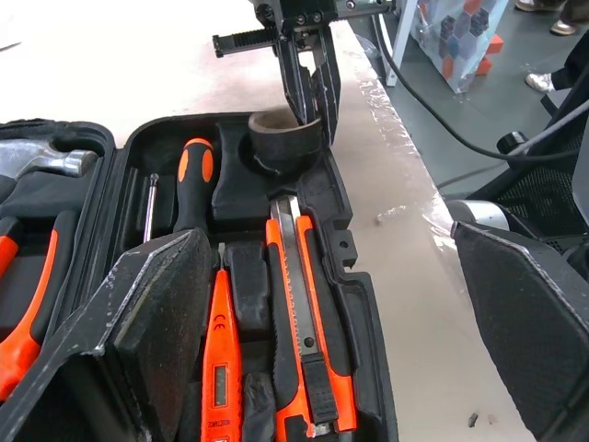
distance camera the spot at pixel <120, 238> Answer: 207 millimeters
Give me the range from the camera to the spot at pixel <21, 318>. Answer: 183 millimeters
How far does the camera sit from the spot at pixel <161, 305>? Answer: 66 millimeters
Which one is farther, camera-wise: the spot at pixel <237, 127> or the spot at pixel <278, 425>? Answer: the spot at pixel <237, 127>
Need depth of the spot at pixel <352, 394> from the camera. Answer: 166 millimeters
